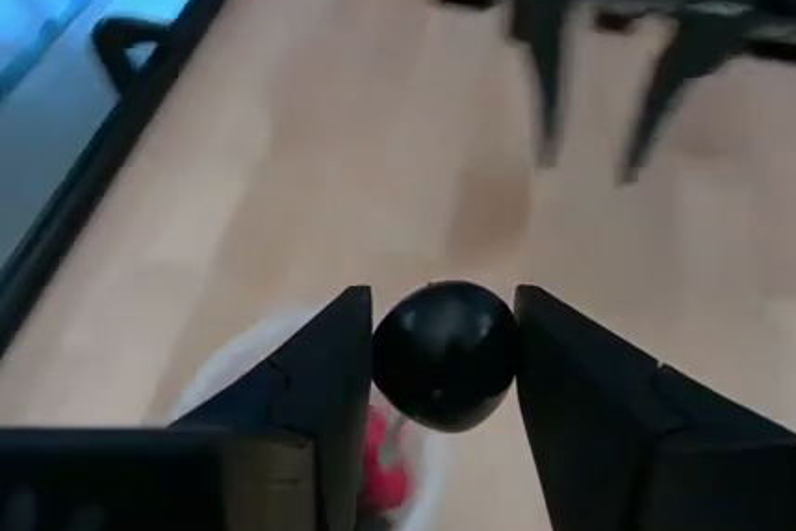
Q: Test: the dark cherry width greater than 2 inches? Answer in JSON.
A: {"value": false}
